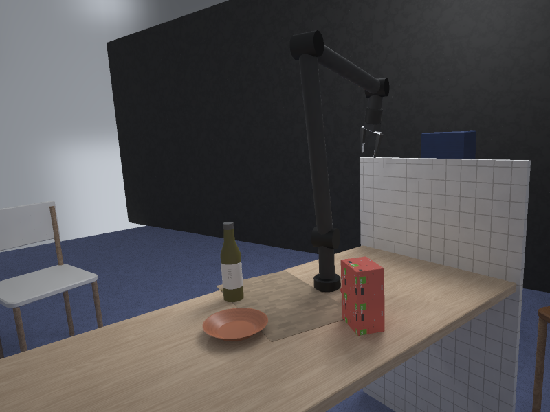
what depth is the box at (x=363, y=295) at -> 91.2 centimeters
Given the bottle at (x=231, y=266) and pixel (x=145, y=400), return the one farther from the camera. -> the bottle at (x=231, y=266)
So how far away from us is the plate at (x=235, y=323) in this picture? -> 101.1 centimeters
i need the depth for pixel (x=80, y=357) -> 90.2 centimeters
So how far away from us is pixel (x=240, y=257) in this picture? -> 115.1 centimeters
When you look at this photo, can you tell me which of the two, pixel (x=313, y=360) or pixel (x=230, y=257), is positioned farther away from the camera that took it? -> pixel (x=230, y=257)
Calculate the distance from the plate at (x=235, y=323) to the bottle at (x=231, y=266). -> 17.8 centimeters
